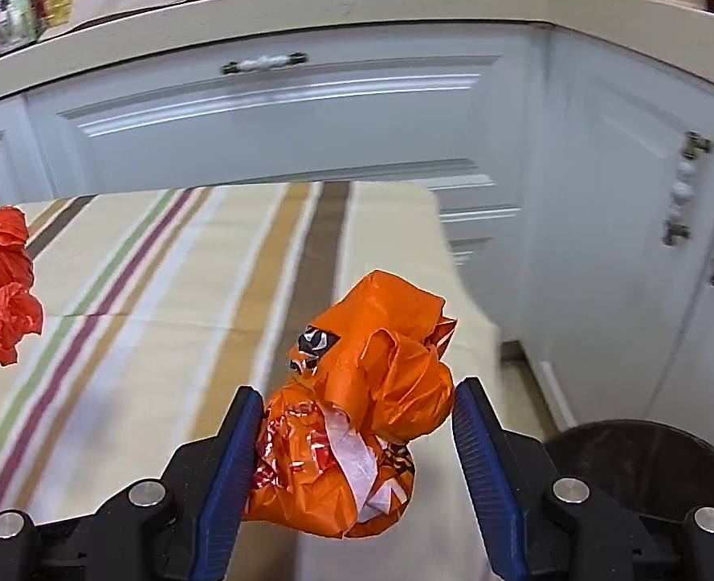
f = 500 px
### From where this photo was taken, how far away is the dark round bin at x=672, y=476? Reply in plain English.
The dark round bin at x=672, y=476 appears at a camera distance of 0.384 meters.

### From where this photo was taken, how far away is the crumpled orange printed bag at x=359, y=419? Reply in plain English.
The crumpled orange printed bag at x=359, y=419 appears at a camera distance of 0.104 meters.

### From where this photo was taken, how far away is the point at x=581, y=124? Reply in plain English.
The point at x=581, y=124 appears at a camera distance of 0.601 meters.

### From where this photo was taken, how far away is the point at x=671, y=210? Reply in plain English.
The point at x=671, y=210 appears at a camera distance of 0.399 meters.

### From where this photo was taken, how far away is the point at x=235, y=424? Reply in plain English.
The point at x=235, y=424 appears at a camera distance of 0.099 meters.

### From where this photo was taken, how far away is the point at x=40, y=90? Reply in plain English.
The point at x=40, y=90 appears at a camera distance of 0.590 meters.

